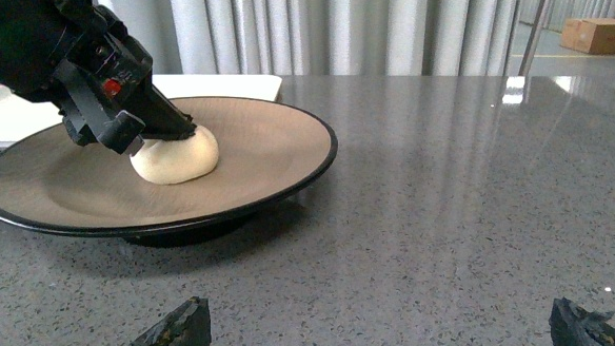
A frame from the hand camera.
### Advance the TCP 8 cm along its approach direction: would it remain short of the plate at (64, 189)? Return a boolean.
true

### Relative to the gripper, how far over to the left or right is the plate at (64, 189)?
left by 18.8 cm

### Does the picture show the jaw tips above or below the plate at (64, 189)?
below

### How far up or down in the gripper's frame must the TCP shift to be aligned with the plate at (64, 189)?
down by 5.2 cm

